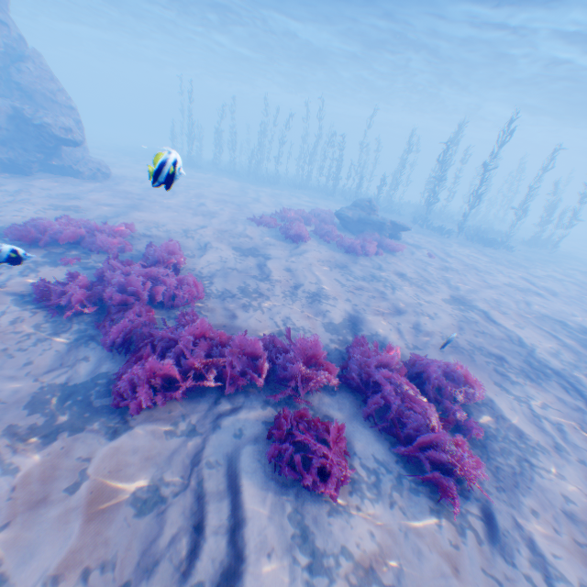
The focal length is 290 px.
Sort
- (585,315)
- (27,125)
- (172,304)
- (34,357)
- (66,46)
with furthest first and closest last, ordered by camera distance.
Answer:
1. (66,46)
2. (27,125)
3. (585,315)
4. (172,304)
5. (34,357)

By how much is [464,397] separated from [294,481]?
3.71 metres

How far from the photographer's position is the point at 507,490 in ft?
13.4

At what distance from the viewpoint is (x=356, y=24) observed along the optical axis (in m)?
21.9

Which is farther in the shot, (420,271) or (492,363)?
(420,271)

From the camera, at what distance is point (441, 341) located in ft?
24.6

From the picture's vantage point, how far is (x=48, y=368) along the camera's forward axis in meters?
4.50

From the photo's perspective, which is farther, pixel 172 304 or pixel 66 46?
pixel 66 46

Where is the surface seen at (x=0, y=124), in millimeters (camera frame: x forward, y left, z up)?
(13812, 13791, 7964)

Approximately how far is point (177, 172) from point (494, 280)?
14505 millimetres

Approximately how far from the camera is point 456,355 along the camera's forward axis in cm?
703

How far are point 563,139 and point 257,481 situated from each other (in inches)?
2613

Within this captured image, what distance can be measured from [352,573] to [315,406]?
6.90 ft

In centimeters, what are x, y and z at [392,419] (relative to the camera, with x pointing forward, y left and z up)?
(459, -154, -197)

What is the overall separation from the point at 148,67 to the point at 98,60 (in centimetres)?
1332

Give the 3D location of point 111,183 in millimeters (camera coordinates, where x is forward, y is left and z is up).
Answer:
(16781, 10410, 6267)

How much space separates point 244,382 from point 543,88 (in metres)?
38.2

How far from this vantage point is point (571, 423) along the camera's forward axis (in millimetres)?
5605

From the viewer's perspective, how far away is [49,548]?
270 cm

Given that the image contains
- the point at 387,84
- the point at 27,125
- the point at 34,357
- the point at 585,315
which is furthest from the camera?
the point at 387,84

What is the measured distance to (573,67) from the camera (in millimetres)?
21609

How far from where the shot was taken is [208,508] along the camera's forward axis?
3.22 m

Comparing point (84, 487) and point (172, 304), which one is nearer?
point (84, 487)
